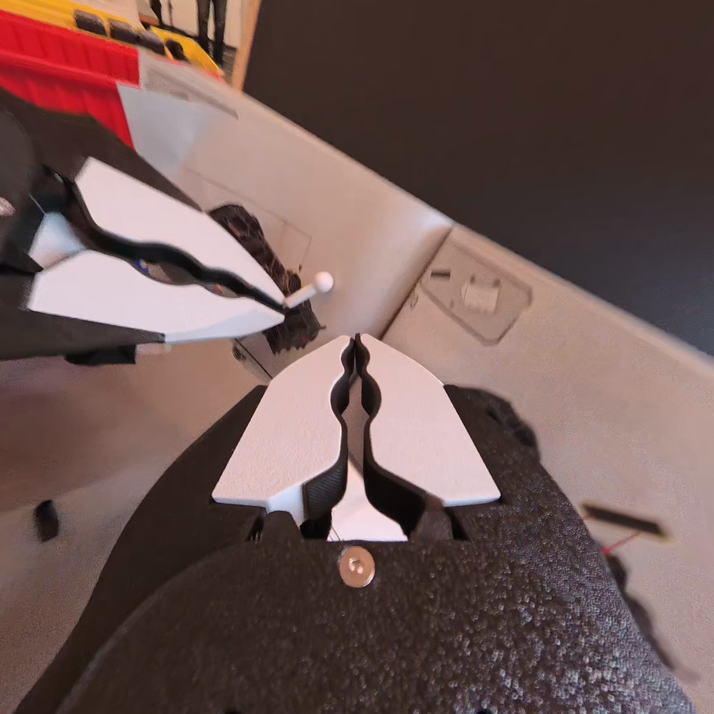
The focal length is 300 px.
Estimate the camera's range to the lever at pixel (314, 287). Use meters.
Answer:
Roughly 0.156 meters from the viewpoint.
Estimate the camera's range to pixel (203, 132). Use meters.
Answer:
Roughly 0.166 meters from the viewpoint.
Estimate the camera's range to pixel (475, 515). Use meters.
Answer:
Roughly 0.061 meters from the viewpoint.
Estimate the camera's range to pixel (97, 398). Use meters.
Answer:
Roughly 0.310 meters from the viewpoint.
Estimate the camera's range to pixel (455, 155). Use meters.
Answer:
Roughly 0.131 meters from the viewpoint.
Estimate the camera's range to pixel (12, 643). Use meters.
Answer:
Roughly 0.196 meters from the viewpoint.
